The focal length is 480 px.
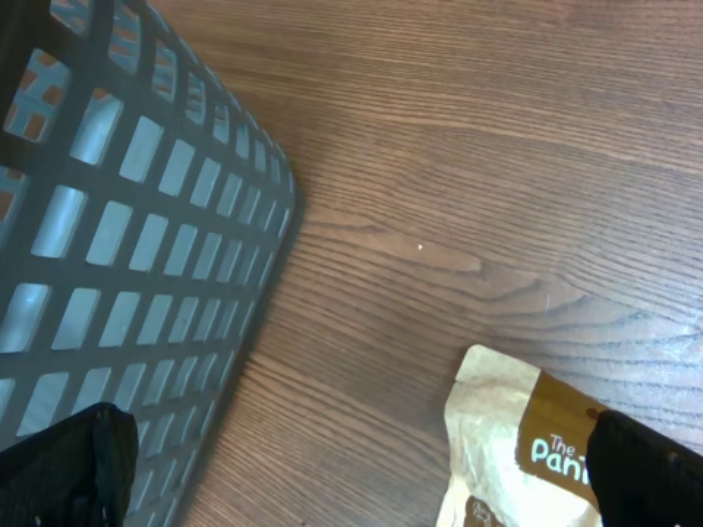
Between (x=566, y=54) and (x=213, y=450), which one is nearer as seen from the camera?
(x=566, y=54)

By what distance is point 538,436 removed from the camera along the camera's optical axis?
0.824ft

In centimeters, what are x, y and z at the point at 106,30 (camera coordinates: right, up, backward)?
(-8.3, 7.9, -16.1)

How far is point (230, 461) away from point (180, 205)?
230mm

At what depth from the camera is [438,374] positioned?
320mm

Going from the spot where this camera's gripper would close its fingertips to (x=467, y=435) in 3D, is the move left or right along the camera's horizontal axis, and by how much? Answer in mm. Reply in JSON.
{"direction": "right", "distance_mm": 67}

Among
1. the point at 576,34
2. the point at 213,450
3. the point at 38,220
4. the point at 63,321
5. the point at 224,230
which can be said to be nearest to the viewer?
the point at 38,220

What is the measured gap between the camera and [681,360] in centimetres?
27.3

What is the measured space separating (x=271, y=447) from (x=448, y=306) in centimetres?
16.9

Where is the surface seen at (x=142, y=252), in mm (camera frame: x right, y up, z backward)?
(-91, 5, -209)

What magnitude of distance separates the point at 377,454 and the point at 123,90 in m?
0.27

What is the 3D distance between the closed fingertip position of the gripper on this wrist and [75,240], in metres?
0.13

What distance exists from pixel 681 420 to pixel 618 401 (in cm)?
3.3

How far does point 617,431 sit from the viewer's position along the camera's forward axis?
8.5cm

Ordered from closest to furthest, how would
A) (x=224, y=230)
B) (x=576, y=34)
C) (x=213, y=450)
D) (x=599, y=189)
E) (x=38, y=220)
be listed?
(x=38, y=220), (x=224, y=230), (x=599, y=189), (x=576, y=34), (x=213, y=450)

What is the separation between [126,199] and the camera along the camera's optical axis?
0.19 m

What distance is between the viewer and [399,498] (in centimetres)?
31.8

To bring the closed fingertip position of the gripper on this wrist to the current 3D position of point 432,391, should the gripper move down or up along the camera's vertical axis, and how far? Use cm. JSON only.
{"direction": "down", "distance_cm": 5.2}

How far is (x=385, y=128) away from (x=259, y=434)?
0.25 meters

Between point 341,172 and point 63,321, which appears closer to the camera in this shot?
point 63,321

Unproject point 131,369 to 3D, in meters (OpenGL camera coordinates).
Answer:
(-0.106, -0.051, -0.230)

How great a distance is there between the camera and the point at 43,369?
0.592 ft

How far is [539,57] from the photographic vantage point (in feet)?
1.08

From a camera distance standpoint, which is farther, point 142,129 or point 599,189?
point 599,189

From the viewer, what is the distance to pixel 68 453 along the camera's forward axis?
7.7 cm

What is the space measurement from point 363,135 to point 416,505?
267mm

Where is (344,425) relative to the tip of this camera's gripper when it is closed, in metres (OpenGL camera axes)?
(-0.005, -0.081, -0.243)
